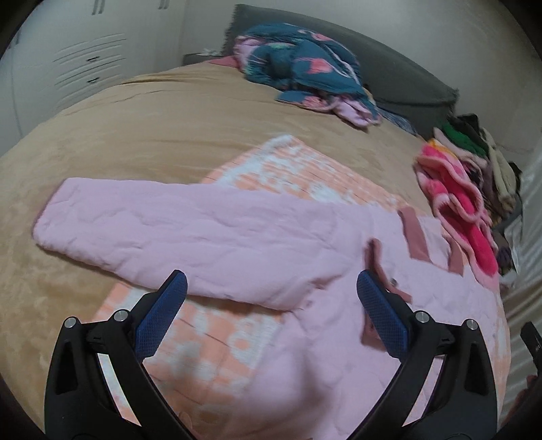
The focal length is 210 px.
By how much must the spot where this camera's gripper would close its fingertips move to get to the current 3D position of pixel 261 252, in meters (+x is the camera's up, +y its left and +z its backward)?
(-0.009, 0.011, -0.110)

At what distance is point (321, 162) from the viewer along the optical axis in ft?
1.64

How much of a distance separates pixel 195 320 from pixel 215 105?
0.66 m

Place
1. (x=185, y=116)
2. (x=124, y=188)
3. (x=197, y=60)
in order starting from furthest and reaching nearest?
(x=197, y=60)
(x=185, y=116)
(x=124, y=188)

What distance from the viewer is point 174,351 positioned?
0.546ft

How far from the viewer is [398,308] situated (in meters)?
0.07

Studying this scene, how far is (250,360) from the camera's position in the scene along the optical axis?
182 millimetres

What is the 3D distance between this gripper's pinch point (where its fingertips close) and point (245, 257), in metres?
0.10

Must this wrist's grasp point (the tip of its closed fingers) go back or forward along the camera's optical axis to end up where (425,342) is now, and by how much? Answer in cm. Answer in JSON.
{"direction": "back", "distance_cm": 8.2}

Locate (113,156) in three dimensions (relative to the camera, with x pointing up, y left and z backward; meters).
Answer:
(0.128, 0.344, -0.348)

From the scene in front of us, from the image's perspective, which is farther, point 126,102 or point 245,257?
point 126,102

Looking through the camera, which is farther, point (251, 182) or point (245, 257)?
point (251, 182)

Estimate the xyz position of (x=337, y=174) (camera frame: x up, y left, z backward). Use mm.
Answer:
(98, -162, -481)

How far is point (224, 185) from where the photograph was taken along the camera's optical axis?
35.4 cm

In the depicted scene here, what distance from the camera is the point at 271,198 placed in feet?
1.03

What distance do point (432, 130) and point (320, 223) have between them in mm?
1869

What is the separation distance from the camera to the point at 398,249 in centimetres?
31.5

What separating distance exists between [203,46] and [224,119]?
6.586 ft

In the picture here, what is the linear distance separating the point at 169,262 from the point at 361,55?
1916 mm

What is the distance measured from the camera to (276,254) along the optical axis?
0.801 feet

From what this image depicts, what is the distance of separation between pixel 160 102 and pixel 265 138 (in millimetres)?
421

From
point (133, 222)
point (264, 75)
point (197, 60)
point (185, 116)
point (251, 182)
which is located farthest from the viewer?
point (197, 60)

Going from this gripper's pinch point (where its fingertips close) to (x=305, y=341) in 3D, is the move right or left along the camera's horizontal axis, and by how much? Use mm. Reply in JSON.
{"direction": "right", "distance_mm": 36}

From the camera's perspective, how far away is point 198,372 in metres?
0.16

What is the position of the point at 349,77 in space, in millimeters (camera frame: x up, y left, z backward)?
(685, -388, -815)

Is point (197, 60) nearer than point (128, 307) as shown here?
No

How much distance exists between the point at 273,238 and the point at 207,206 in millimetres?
103
